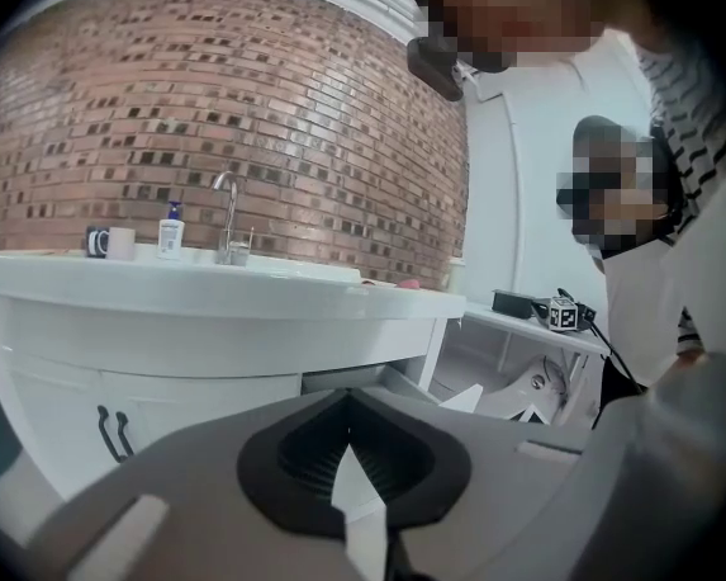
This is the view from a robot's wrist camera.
Comparing how far the spot at pixel <433, 221> and the spot at pixel <170, 288> are from the camera, the farther is the spot at pixel <433, 221>.
Subtracting the depth of the spot at pixel <313, 245> from that of the spot at pixel <478, 363> gives 32.8 centimetres.
From the viewpoint of this photo, the spot at pixel <412, 277> is 105.6 centimetres away.
The z-distance from the camera to the spot at pixel <238, 338> is 19.8 centimetres.
From the lens, the spot at pixel <308, 327> is about 24.5 centimetres away.
